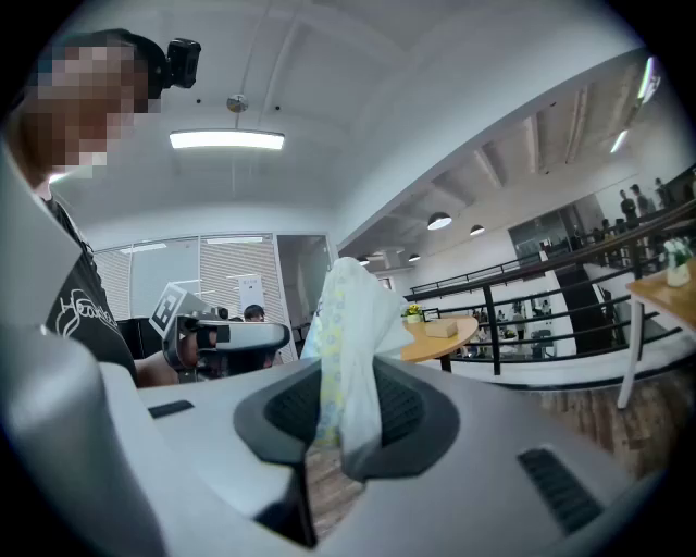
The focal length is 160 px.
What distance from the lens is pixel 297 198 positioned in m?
2.480

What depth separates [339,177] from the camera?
2516 mm

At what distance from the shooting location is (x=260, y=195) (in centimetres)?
216.8

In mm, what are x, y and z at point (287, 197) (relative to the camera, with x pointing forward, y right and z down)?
(2390, -967, -1259)

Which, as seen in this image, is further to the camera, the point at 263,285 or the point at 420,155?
the point at 263,285

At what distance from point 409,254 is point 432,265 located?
1.071 meters

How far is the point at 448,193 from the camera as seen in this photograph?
3742 mm

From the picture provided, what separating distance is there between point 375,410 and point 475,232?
19.615 feet

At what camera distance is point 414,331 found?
40.79 inches

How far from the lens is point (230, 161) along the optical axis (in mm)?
1801

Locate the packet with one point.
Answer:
[348,316]

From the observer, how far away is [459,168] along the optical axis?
285.3cm

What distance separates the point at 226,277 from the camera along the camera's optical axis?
1748 millimetres

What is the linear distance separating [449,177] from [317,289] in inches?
154.01

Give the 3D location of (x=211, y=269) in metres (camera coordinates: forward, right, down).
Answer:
(1.669, -1.671, -0.085)

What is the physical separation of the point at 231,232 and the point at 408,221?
4.820 meters

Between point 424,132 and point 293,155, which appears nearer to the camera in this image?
point 424,132

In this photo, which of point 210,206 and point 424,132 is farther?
point 210,206
